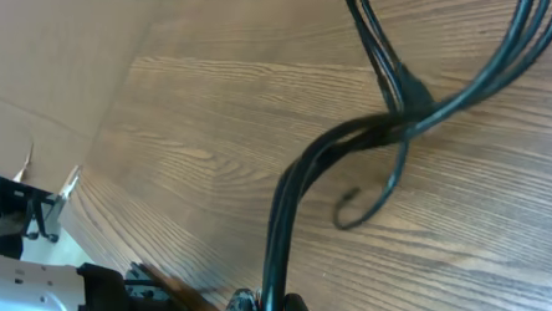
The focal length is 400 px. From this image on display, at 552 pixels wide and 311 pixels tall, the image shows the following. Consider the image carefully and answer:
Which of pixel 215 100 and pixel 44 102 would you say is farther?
pixel 44 102

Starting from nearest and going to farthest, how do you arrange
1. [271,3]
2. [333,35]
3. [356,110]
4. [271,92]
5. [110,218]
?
1. [356,110]
2. [333,35]
3. [271,92]
4. [271,3]
5. [110,218]

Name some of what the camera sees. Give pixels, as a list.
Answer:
- crossing [404,120]

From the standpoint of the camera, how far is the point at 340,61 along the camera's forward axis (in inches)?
20.78

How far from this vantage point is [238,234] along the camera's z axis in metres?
0.532

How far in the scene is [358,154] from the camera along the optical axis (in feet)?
1.491

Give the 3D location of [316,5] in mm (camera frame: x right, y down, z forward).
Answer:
(60, -222, 602)

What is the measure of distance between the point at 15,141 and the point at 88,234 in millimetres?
258

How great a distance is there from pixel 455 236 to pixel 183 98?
1.799 feet

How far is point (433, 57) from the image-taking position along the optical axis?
17.30 inches

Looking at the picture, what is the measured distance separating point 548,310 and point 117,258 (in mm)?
632

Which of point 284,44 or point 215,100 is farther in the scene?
point 215,100

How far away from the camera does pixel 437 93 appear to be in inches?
16.50

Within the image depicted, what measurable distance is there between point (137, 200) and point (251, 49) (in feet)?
1.105

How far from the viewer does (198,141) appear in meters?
0.670

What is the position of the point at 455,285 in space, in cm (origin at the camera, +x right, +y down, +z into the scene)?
(15.4, 11.2, 34.1)

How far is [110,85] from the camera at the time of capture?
3.143ft

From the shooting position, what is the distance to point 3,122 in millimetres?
822
